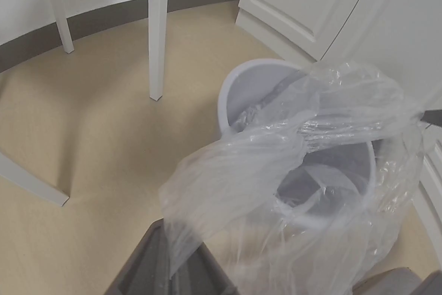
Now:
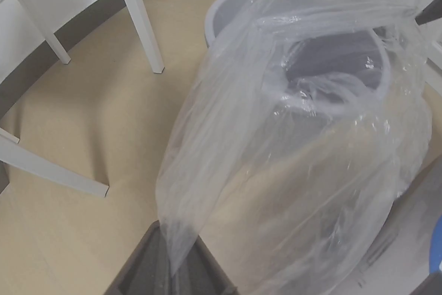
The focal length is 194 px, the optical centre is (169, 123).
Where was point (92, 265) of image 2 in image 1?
[29, 270]
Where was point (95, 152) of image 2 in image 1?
[66, 157]
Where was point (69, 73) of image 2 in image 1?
[67, 63]
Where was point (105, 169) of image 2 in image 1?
[70, 178]
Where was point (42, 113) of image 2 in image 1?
[26, 95]
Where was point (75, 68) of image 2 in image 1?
[75, 61]
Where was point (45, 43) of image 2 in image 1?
[55, 24]
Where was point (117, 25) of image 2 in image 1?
[131, 33]
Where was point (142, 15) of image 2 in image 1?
[160, 41]
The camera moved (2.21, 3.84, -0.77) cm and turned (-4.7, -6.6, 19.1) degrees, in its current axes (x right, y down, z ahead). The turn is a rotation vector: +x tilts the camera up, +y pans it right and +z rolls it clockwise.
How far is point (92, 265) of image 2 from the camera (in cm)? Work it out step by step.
In image 1: (29, 270)
Lens distortion: too large to triangulate
Depth ≈ 31.6 cm
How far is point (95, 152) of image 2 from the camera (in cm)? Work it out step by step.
In image 1: (66, 157)
Lens distortion: too large to triangulate
Depth ≈ 43.7 cm
